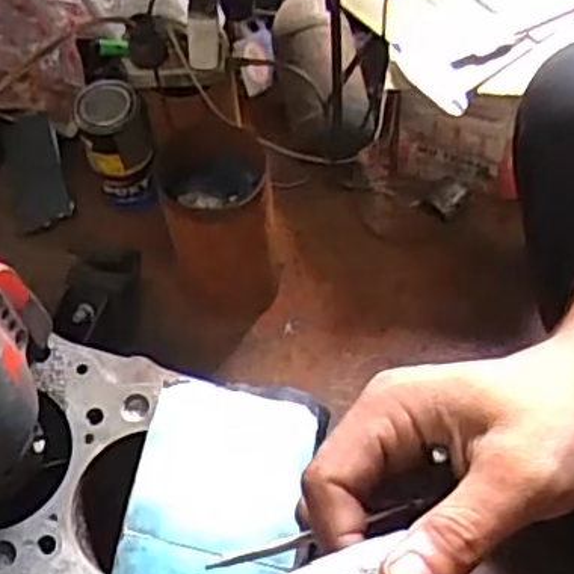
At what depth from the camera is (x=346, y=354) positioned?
904mm

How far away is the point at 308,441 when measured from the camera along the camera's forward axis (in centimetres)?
53.8

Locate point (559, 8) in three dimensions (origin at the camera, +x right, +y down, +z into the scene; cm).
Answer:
(26.7, -27.3, 87.5)

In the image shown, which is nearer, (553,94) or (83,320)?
(553,94)

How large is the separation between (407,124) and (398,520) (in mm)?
667

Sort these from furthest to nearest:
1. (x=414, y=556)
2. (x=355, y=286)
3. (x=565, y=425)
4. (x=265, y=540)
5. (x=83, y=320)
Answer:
(x=355, y=286) > (x=83, y=320) > (x=265, y=540) > (x=565, y=425) > (x=414, y=556)

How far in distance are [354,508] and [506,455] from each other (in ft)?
0.178

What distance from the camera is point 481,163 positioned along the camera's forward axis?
3.076ft

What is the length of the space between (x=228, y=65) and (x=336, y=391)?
34.3 centimetres

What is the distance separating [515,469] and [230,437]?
0.277 metres

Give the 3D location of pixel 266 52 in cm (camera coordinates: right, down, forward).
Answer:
(-2.5, -28.4, 106.2)

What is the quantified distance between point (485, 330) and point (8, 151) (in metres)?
0.582

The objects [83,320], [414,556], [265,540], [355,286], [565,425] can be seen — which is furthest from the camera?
[355,286]

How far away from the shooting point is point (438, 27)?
85.8 centimetres

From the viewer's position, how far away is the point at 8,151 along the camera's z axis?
3.353ft

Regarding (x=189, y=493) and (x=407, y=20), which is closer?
(x=189, y=493)

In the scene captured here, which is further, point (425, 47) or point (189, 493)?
point (425, 47)

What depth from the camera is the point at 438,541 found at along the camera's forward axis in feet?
0.887

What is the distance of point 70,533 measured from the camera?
519 mm

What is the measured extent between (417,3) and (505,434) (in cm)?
66.2

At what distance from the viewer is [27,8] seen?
0.985 m

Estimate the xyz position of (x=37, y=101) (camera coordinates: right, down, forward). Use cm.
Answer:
(-30.4, -22.5, 105.5)

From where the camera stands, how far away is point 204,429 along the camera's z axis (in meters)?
0.532
